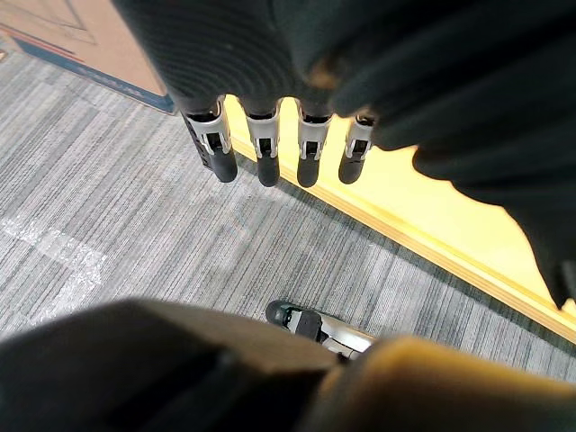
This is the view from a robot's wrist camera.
Please report the distance between the lens and point (10, 52).
67.1 cm.

What distance is point (208, 255) from the camera at?
It's 58.9 cm away.

Taking point (553, 74) as the closer one, how much farther is point (378, 291)?
About 53.2 cm further away.

What is the direct line distance between point (10, 52) and point (143, 232)?
approx 60.6 cm

How far away does point (143, 232) sit from the point where this was shot?
I'd estimate 58.9 cm.

